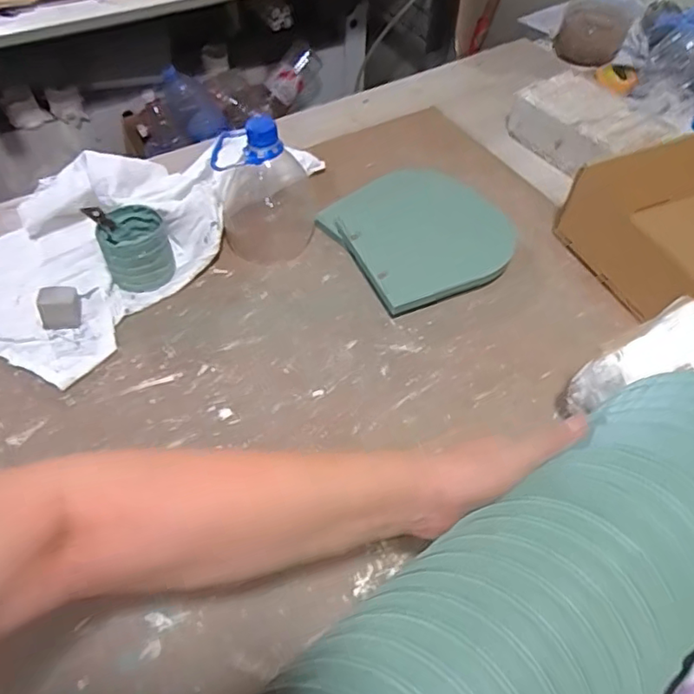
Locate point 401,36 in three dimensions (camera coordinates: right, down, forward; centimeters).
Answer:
(15.0, -85.8, 161.2)

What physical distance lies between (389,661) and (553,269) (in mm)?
471

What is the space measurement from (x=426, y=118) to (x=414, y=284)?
0.35 meters

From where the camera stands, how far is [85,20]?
115.3cm

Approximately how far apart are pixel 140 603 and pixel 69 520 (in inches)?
6.86

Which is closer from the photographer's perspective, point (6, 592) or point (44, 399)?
point (6, 592)

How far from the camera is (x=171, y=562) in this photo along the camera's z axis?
30.8 cm

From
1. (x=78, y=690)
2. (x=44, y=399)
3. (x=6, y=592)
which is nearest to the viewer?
(x=6, y=592)

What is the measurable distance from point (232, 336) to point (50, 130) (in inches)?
52.91

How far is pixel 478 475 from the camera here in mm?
352

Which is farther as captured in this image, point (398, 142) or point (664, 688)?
point (398, 142)

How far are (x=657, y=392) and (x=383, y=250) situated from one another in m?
0.32

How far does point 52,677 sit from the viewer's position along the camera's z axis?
0.39 meters

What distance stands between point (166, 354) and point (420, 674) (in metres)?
0.38

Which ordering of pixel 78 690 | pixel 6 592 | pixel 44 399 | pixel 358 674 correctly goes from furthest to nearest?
pixel 44 399 → pixel 78 690 → pixel 358 674 → pixel 6 592

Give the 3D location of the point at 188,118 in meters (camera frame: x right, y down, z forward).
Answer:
(-0.435, -0.627, 1.599)

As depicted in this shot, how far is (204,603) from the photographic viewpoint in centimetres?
42.2

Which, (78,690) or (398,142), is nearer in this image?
(78,690)

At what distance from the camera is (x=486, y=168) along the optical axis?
0.76 metres

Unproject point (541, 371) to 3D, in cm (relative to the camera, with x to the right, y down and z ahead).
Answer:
(18.6, 2.4, 55.7)

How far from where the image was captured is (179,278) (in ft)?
2.01

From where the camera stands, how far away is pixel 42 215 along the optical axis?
637 mm

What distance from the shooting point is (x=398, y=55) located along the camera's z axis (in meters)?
1.65
